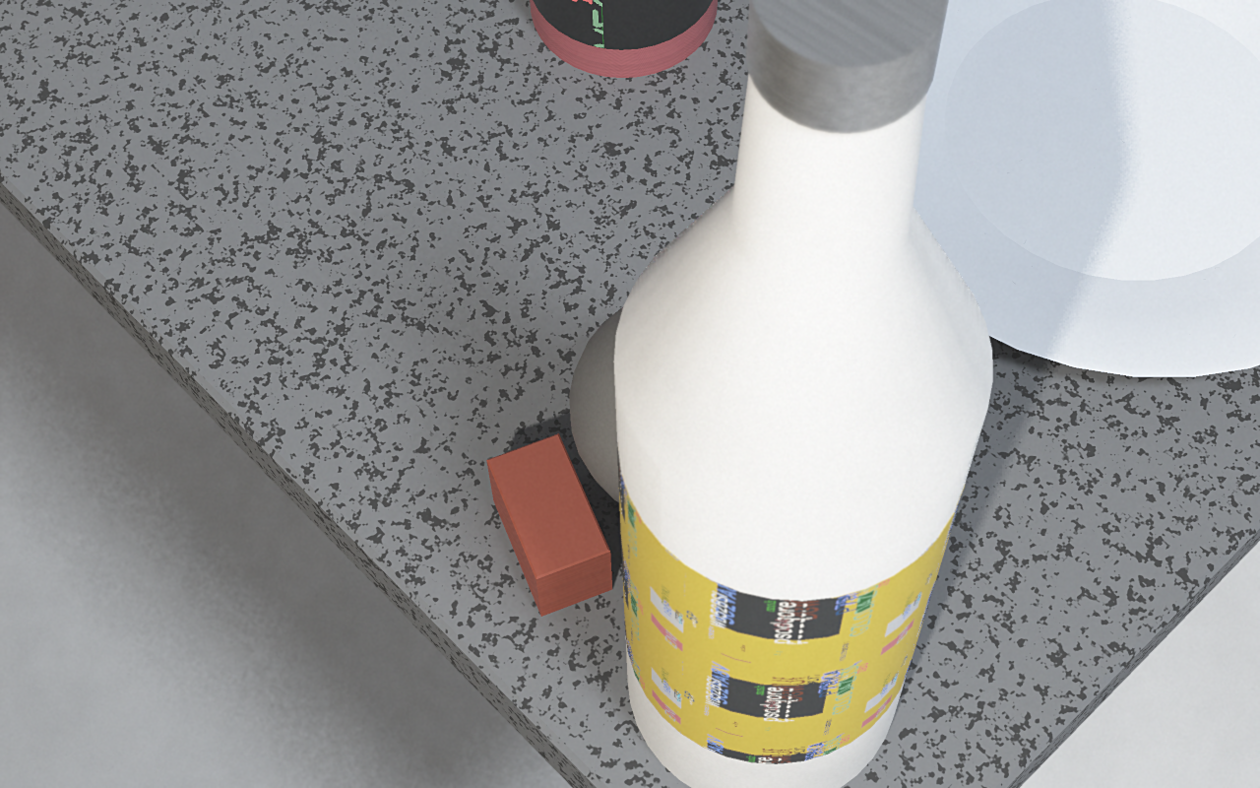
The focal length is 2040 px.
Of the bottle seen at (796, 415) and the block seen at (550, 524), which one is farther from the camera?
The block.
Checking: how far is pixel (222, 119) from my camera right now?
About 66.7 centimetres.
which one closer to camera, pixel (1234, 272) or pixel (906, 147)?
Pixel (906, 147).
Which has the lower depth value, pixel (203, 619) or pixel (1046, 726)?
Pixel (1046, 726).
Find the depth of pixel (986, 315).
About 60.7 centimetres.
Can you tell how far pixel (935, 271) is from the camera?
About 37.6 centimetres.
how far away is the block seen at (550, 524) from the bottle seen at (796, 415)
About 20.1 centimetres.
